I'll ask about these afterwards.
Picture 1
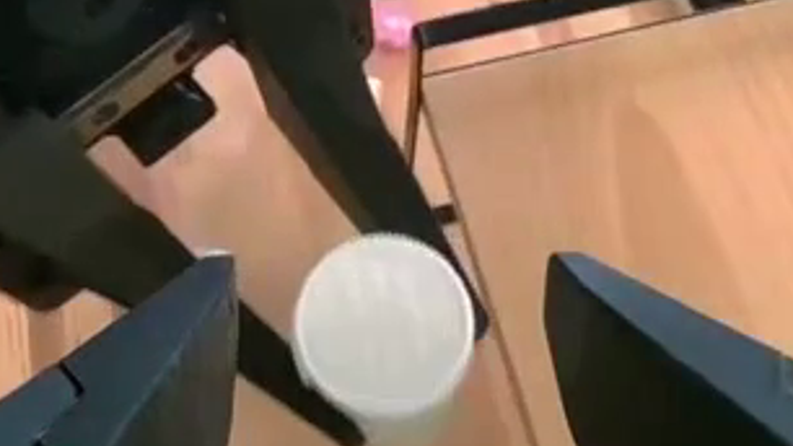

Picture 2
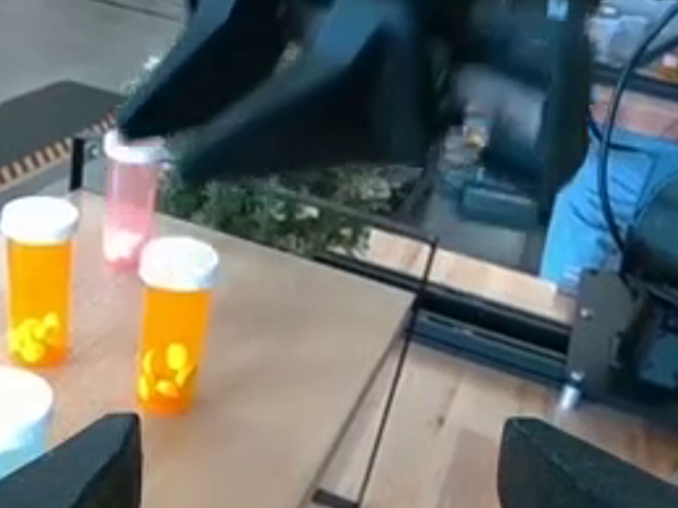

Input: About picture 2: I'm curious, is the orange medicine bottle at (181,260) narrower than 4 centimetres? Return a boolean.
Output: True
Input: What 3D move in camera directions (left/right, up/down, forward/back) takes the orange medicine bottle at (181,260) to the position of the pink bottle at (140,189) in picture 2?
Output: 2.8 centimetres left, 3.8 centimetres up, 9.8 centimetres forward
